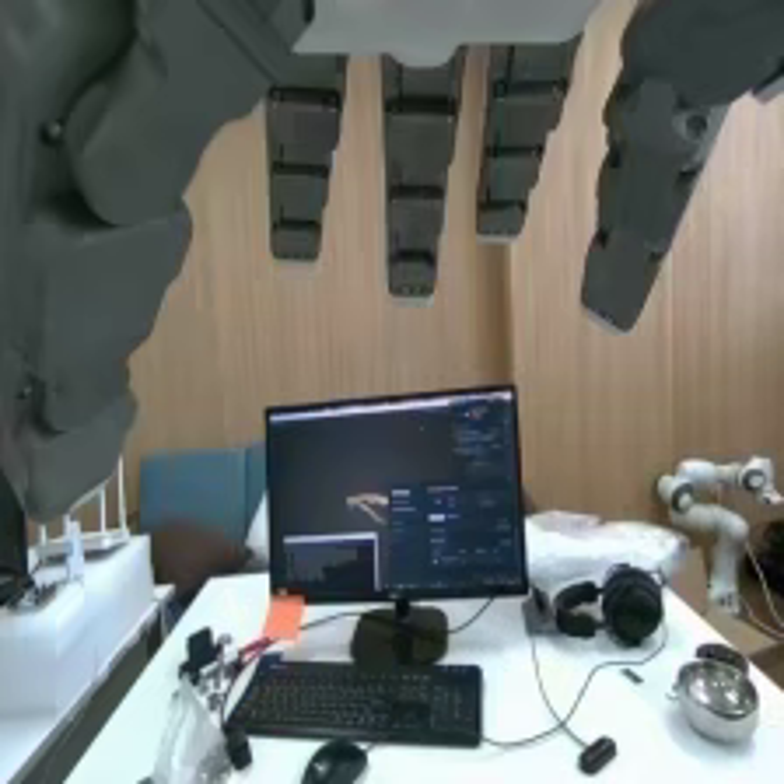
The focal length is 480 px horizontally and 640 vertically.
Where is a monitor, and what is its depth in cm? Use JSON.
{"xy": [397, 498], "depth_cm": 100.4}
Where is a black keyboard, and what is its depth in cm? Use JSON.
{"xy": [358, 701], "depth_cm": 84.7}
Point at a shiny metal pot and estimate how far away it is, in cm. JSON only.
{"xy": [719, 698], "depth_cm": 74.0}
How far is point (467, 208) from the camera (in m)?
2.66
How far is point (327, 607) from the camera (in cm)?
116.1
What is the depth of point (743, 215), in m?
2.58
